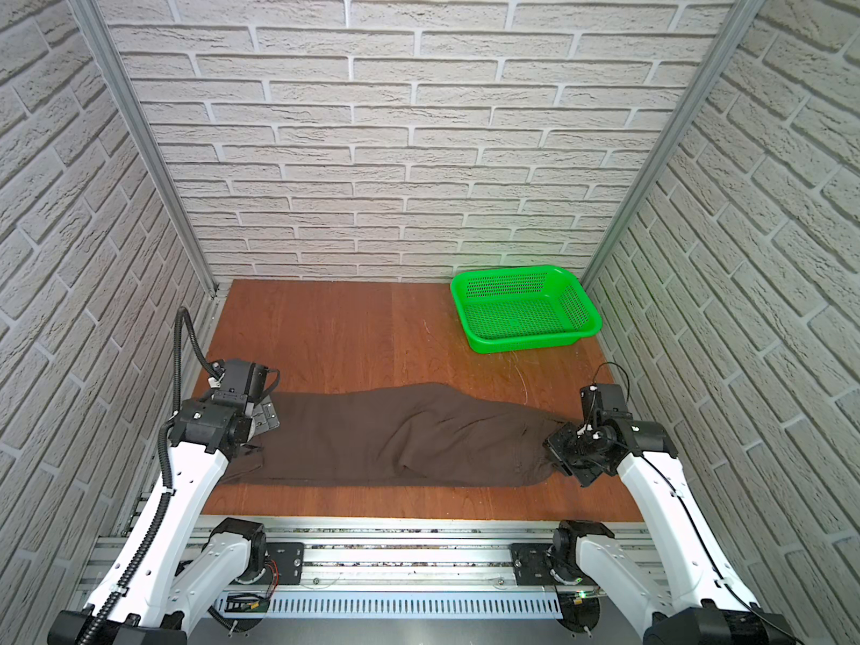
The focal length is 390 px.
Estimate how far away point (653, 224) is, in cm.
97.8
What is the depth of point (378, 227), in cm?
112.4
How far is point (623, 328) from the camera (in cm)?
108.5
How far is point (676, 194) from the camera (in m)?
0.904
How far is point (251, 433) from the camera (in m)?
0.581
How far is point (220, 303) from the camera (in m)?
1.229
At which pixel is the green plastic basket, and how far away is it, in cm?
(518, 307), 119.9 cm
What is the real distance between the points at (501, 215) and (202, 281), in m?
0.927
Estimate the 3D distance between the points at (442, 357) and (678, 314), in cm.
55.3
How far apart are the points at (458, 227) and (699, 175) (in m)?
0.543
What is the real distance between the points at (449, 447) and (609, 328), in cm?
65.4
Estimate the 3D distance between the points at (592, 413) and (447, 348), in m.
0.494
